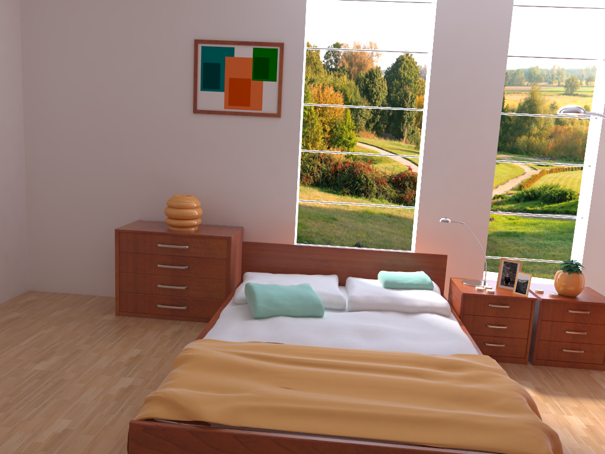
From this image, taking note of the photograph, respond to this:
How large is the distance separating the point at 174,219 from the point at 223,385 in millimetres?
1823

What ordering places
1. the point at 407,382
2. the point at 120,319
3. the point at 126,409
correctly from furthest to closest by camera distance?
the point at 120,319
the point at 126,409
the point at 407,382

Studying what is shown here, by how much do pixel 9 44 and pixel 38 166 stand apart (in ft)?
2.88

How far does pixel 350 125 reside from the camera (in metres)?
5.79

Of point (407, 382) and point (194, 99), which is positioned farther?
point (194, 99)

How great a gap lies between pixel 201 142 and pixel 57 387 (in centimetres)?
195

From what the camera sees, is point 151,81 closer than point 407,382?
No

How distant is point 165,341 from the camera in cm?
327

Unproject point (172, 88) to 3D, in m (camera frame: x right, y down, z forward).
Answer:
(-0.95, -1.01, 3.82)

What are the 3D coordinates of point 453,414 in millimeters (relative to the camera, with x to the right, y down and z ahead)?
(545, 677, 1892)

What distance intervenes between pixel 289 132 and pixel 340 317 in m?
1.49

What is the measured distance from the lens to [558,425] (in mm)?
2509

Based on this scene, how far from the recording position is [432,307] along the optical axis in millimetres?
3076

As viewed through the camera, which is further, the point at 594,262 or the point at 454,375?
the point at 594,262

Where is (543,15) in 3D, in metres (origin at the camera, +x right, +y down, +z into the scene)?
(2.43, -2.13, 5.27)

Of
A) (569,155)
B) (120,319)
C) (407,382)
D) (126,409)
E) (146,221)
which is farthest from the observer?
(569,155)

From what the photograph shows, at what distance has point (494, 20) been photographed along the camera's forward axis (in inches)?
141

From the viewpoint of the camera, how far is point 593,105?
3755mm

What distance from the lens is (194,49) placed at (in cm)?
376

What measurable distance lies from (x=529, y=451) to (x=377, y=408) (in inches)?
20.2

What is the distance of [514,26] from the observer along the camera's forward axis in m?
5.37

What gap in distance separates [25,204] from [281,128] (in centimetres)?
207

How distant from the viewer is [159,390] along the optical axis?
6.50ft
